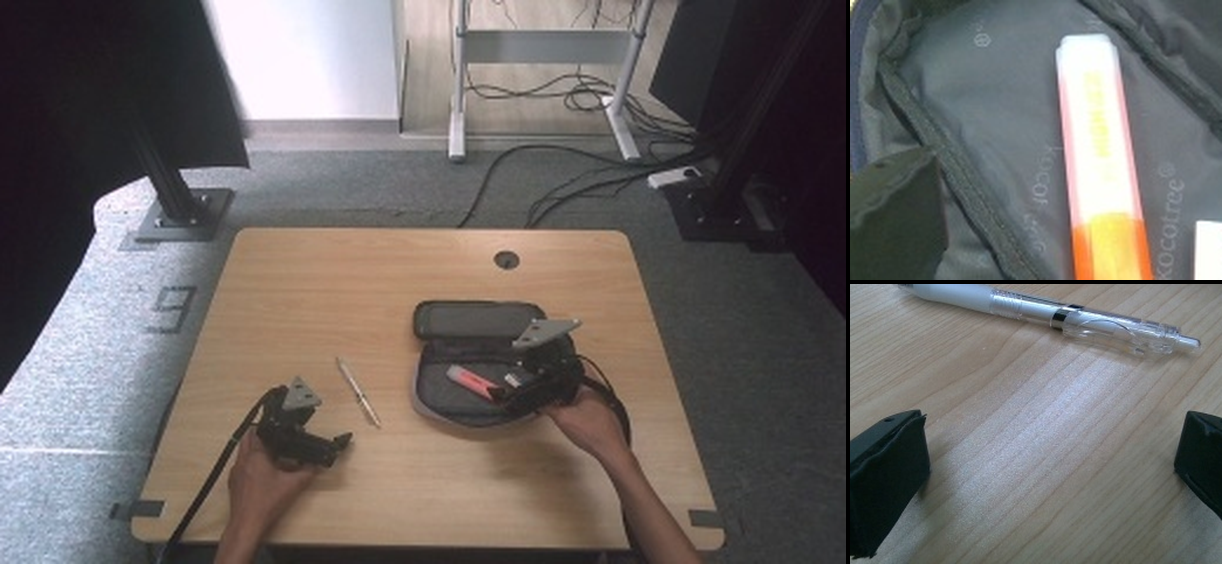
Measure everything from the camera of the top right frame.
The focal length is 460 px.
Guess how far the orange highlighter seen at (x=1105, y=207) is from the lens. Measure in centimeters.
About 15.1 centimeters
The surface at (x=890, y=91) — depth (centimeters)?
About 18.8 centimeters
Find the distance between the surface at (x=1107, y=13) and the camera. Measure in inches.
About 7.9 inches
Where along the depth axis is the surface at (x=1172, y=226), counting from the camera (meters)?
About 0.160 meters
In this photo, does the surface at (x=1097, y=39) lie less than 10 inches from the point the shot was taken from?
Yes
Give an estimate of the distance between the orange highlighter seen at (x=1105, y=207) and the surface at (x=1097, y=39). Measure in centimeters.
About 7.2 centimeters
